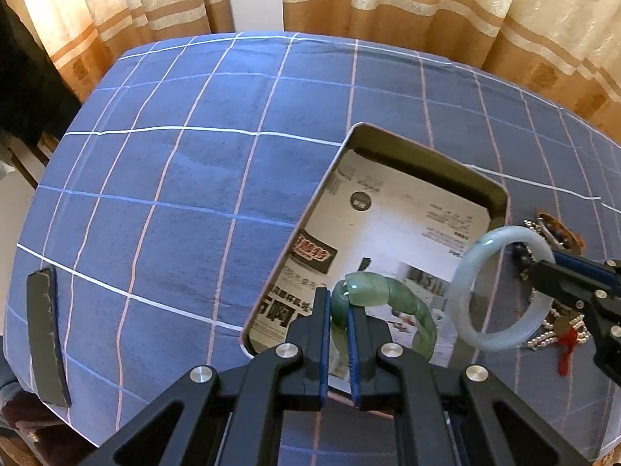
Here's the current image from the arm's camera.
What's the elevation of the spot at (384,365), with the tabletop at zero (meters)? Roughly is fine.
around 0.13 meters
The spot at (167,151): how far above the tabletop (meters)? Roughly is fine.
around 0.00 meters
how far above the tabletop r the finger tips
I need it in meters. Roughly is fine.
around 0.08 meters
